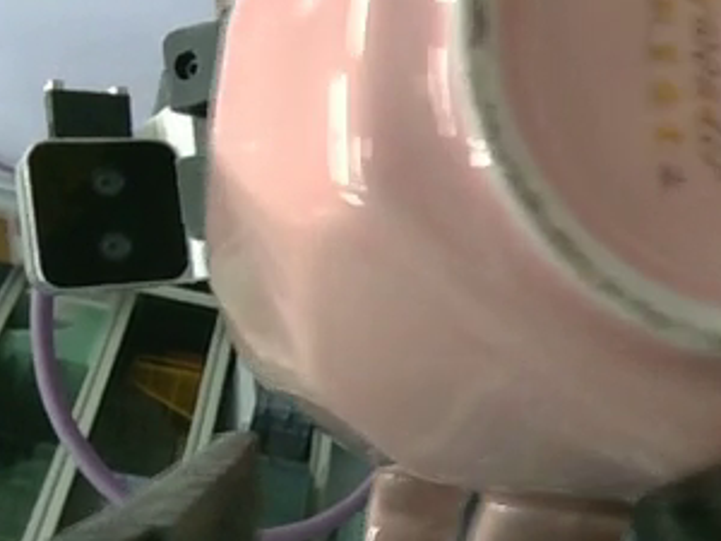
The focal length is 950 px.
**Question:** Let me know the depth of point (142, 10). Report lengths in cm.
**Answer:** 84.4 centimeters

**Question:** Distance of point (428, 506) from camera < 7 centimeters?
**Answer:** no

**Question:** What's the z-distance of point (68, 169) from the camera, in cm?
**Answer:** 27.3 centimeters

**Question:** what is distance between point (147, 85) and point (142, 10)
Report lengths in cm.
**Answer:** 6.9 centimeters

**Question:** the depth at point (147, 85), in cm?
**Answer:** 88.6 centimeters

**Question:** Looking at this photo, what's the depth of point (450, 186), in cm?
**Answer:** 6.4 centimeters

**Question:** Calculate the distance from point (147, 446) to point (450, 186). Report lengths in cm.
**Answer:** 297.2 centimeters

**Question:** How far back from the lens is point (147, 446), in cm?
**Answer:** 291.8 centimeters

